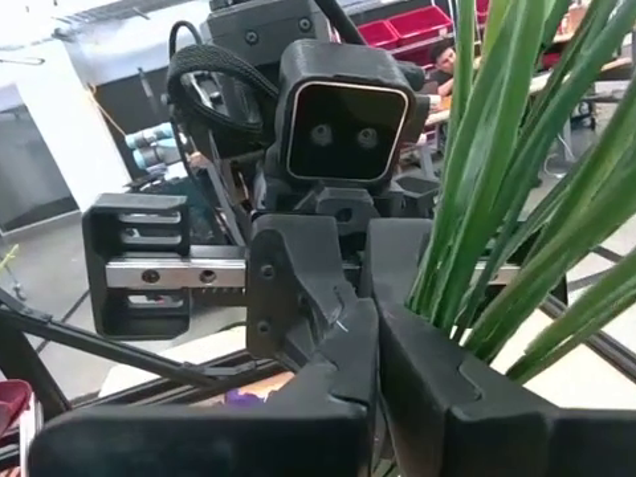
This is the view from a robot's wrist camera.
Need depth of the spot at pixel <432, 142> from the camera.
About 316.2 cm from the camera.
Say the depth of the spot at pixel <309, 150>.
17.1 cm, roughly.
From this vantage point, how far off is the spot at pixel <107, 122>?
I'd estimate 418.7 cm.
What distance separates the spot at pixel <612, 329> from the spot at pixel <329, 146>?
~187.8 cm
